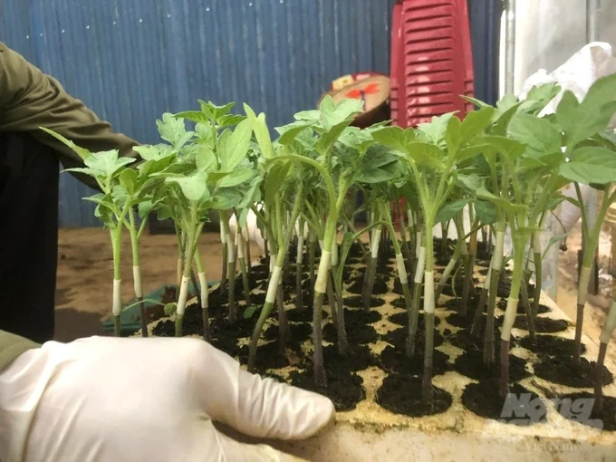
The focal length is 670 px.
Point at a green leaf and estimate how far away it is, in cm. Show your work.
Position in the image: (535, 134)
Edges: (510, 121), (560, 148)
Size in the image = √((560 - 510)² + (148 - 121)²) = 57 px
Real size ≈ 3.5 cm
Depth = focal length × real size / size in the image = 670 × 3.5 / 57 = 41.1 cm
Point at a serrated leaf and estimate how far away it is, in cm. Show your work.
Position in the image: (260, 131)
Edges: (246, 104), (272, 158)
Size in the image = √((272 - 246)² + (158 - 104)²) = 60 px
Real size ≈ 4.0 cm
Depth = focal length × real size / size in the image = 670 × 4.0 / 60 = 44.7 cm
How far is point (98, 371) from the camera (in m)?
0.406
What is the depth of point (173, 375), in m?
0.411
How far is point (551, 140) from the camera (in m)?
0.412
